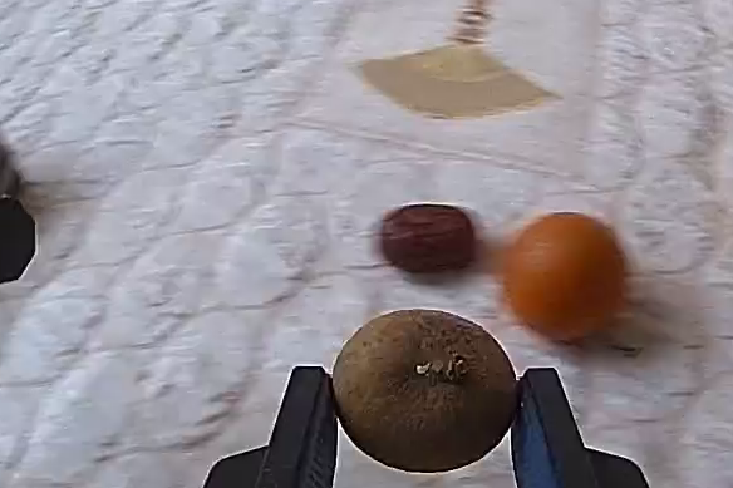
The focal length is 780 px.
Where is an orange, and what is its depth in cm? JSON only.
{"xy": [566, 266], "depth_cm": 17.8}
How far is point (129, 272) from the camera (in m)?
0.23
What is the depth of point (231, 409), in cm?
19.2
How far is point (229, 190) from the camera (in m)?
0.25
